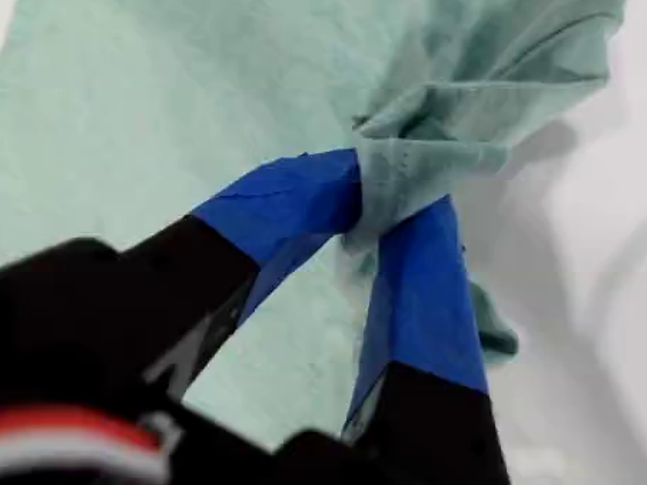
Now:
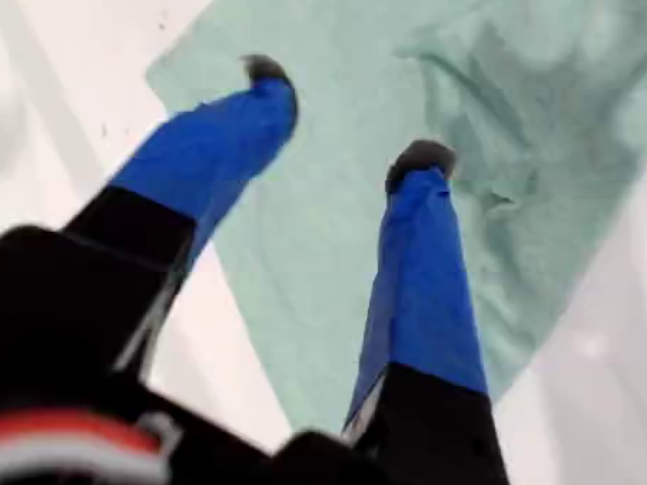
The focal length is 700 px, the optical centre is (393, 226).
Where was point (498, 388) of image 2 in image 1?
hidden
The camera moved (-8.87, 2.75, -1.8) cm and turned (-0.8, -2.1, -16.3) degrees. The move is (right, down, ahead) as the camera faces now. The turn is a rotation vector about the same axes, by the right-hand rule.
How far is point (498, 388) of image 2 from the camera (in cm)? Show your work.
In image 1: hidden, so can't triangulate
Depth by eye ≈ 37.0 cm
